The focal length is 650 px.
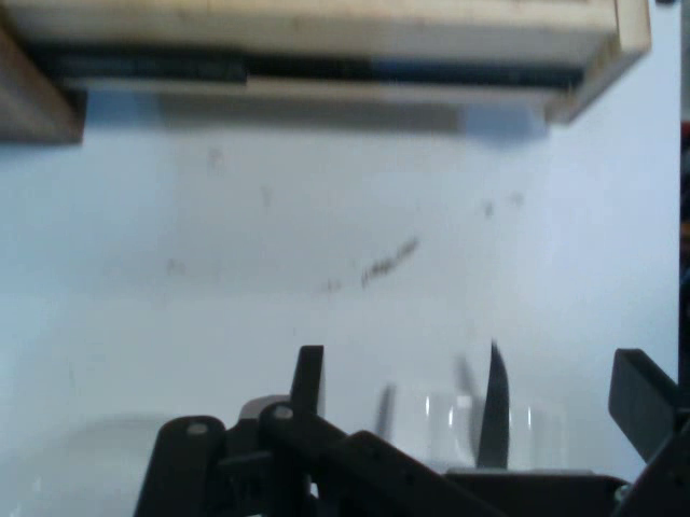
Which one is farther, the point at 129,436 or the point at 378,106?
the point at 378,106

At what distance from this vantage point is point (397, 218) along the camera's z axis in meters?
0.394

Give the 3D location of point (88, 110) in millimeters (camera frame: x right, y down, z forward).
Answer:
(-153, -88, 393)

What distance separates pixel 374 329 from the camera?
1.250ft

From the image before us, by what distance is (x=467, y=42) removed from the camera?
336mm

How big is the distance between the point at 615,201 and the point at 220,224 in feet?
0.793

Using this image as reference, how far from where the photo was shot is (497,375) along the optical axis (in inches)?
14.75

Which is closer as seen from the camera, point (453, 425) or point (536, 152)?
point (453, 425)

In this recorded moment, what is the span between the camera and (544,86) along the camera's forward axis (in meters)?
0.370

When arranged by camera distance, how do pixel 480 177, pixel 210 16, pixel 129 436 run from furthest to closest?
pixel 480 177 > pixel 129 436 > pixel 210 16

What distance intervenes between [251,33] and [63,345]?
0.198 meters

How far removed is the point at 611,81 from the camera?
34.9 cm

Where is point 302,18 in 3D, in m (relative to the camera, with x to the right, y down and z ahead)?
(-0.021, -0.116, 0.317)

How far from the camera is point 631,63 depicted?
1.085 feet

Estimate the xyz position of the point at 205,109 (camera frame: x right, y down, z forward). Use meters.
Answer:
(-0.085, -0.091, 0.398)

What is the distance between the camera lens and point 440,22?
1.046 feet

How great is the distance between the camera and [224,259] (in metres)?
0.381

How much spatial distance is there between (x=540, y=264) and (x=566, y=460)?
11.4 centimetres

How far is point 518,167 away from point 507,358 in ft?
0.387

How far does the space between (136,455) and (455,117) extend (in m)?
0.272

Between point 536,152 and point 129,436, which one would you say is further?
point 536,152

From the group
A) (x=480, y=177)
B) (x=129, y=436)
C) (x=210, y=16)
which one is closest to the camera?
(x=210, y=16)

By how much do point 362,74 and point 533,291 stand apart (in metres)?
0.162
